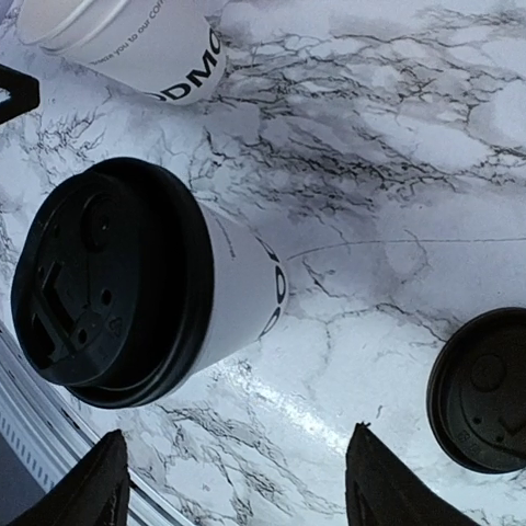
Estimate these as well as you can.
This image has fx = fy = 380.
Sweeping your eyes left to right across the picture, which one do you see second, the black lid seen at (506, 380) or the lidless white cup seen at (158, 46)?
the black lid
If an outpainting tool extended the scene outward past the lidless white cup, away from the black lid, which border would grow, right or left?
left
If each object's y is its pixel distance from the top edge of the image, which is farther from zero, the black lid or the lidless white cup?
the black lid
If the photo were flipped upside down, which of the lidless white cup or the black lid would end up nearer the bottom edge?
the lidless white cup
